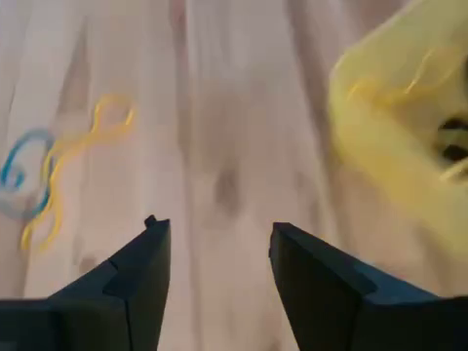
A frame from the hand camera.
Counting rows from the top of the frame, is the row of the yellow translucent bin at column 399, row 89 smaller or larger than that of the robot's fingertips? The row number is smaller for the yellow translucent bin at column 399, row 89.
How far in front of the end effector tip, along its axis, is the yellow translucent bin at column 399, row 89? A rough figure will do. The yellow translucent bin: 13 centimeters.
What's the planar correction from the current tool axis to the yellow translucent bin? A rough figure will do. 13 centimeters to the right and 3 centimeters up, roughly.
